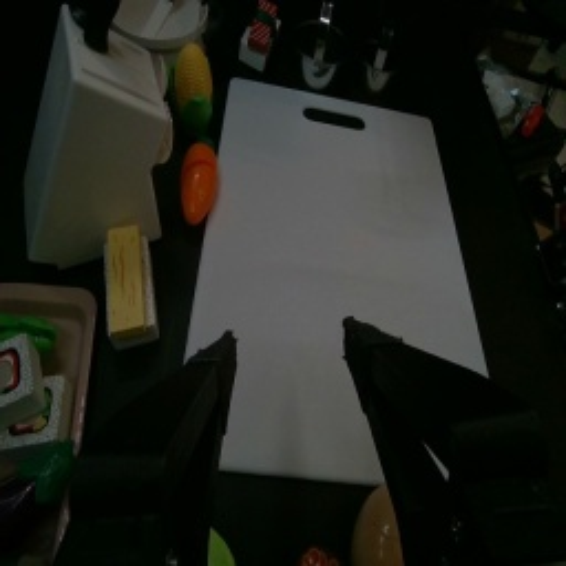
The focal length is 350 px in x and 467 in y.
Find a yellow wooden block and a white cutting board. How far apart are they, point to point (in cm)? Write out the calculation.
Yellow wooden block: at (124, 268), depth ≈ 28.4 cm
White cutting board: at (310, 226), depth ≈ 37.3 cm
Gap in the image plane ≈ 16.4 cm
Depth gap = 37.3 - 28.4 = 8.9 cm
Total distance = √(gap in the image plane² + depth gap²) = √(16.4² + 8.9²) = 18.7 cm
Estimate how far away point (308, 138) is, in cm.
42.9
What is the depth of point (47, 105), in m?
0.265
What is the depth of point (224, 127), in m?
0.417
